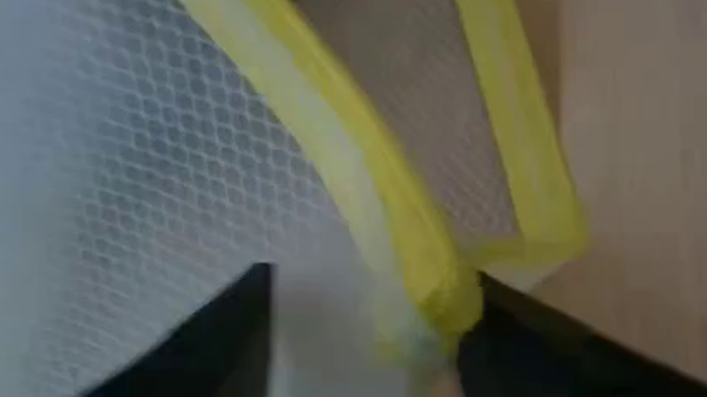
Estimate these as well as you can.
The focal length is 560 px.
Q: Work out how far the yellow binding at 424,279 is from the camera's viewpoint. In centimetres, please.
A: 9.0 centimetres
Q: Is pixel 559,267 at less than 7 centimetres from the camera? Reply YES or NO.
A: NO
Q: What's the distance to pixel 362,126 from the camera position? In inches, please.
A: 3.6 inches
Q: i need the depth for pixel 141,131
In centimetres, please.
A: 10.8 centimetres
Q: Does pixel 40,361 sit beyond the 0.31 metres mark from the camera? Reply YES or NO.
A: NO
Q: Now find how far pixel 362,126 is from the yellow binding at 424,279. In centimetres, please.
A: 2.7 centimetres
